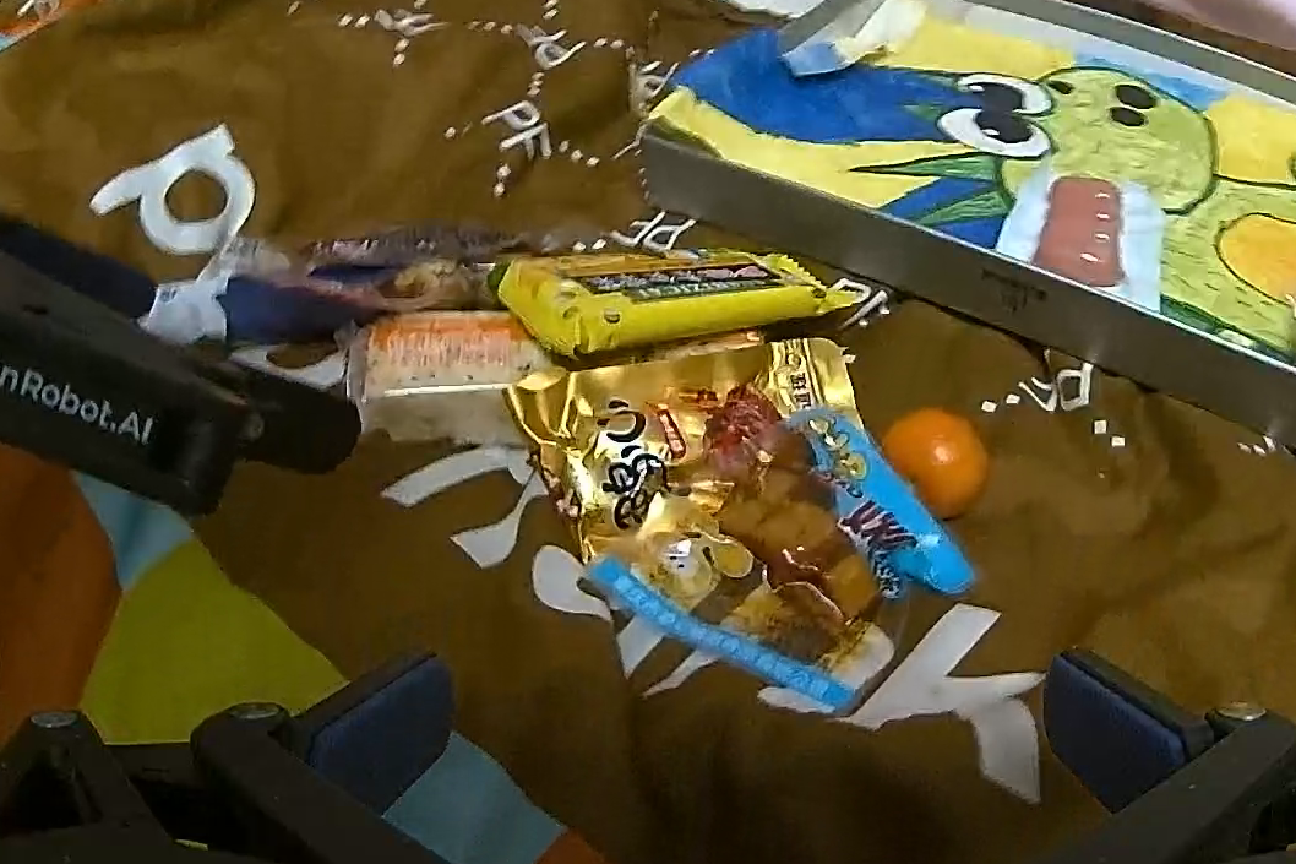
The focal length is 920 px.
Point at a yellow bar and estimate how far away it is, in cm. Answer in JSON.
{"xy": [659, 303], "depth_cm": 26.1}
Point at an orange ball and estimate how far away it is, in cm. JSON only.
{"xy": [937, 458], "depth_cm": 25.9}
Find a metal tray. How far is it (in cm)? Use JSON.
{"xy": [861, 254], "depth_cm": 33.4}
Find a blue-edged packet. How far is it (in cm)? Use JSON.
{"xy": [800, 560], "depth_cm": 23.0}
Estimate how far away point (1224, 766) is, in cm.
7.5
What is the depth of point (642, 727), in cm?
19.0
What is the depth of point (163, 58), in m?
0.345
